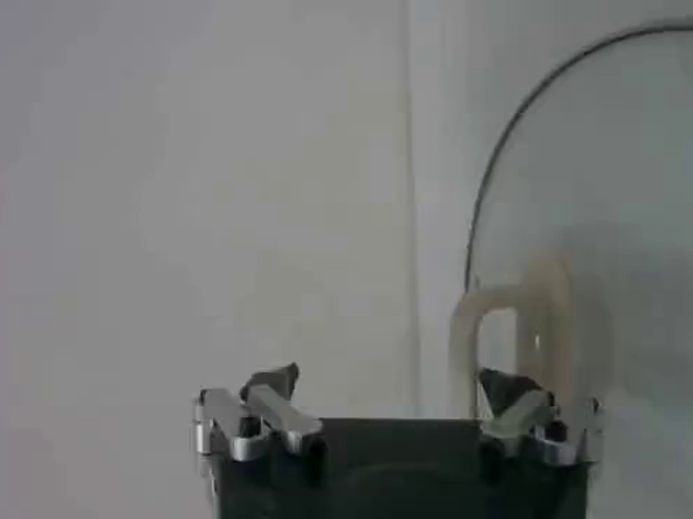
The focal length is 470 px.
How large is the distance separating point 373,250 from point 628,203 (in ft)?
0.986

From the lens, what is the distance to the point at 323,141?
46.5 cm

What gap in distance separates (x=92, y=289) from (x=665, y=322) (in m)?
0.465

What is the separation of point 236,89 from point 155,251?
17.4cm

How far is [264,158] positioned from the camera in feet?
1.514

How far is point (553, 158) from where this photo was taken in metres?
0.247

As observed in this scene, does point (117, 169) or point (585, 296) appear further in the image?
point (117, 169)

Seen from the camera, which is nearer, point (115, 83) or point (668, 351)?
point (668, 351)

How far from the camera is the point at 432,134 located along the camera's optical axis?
0.416 meters

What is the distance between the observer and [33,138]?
0.438m

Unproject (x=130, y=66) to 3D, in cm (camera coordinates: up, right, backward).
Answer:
(17.7, -19.8, -44.0)

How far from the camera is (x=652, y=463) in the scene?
19.0 cm

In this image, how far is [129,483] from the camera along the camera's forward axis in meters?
0.483

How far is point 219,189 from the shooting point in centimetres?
46.0

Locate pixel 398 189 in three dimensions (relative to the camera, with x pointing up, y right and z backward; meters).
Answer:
(0.071, 0.054, -0.477)

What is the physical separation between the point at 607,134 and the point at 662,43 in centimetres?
4.2

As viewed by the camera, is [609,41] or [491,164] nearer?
[609,41]
